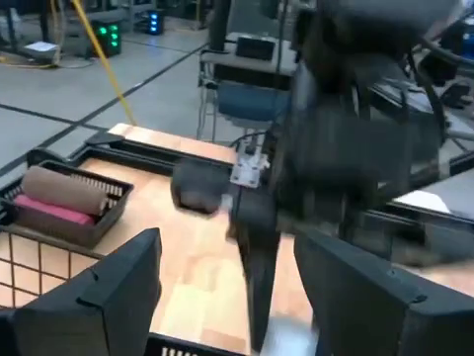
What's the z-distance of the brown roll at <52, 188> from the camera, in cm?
About 41.8 cm.
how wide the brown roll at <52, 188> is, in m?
0.039 m or so.
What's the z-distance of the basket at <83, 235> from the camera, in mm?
Close to 415 mm.
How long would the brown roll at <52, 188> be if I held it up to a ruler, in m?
My estimate is 0.111 m.
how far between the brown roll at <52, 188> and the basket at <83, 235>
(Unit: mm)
Around 74 mm, point to point.
